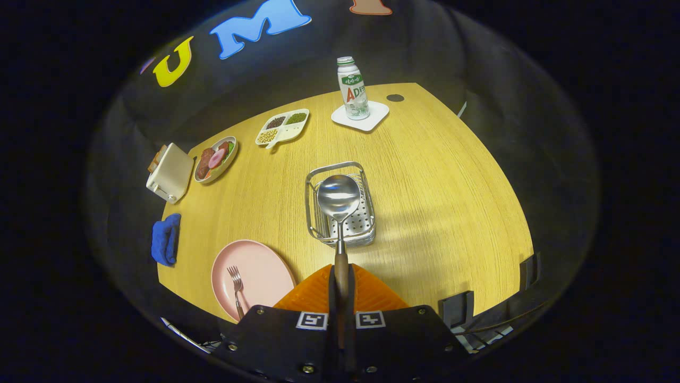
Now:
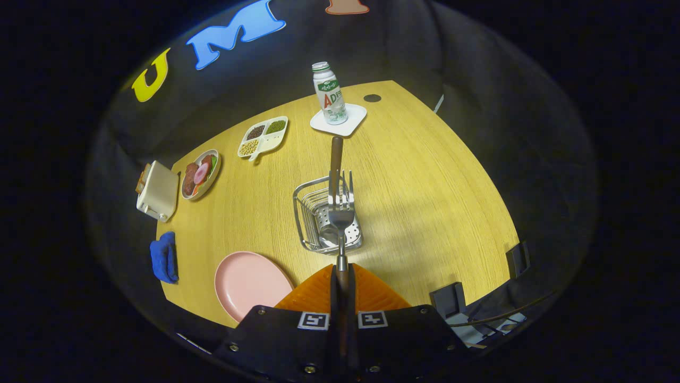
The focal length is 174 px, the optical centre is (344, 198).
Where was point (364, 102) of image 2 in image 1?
[386, 101]
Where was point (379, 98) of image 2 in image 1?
[402, 98]
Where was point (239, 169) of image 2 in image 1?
[255, 156]
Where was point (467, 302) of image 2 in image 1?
[475, 312]
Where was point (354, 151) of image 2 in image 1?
[373, 146]
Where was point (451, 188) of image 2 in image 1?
[471, 190]
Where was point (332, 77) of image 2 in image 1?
[357, 72]
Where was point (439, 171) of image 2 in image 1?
[460, 173]
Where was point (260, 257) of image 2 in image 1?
[264, 247]
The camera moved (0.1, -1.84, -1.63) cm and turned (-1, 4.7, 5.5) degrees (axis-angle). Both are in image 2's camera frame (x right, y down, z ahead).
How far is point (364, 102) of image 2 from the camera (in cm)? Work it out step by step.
Match in image 1: (386, 101)
Lens distortion: too large to triangulate
Depth: about 45.0 cm
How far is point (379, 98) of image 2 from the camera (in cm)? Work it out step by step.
Match in image 1: (402, 98)
Lens distortion: too large to triangulate
Depth: about 45.4 cm
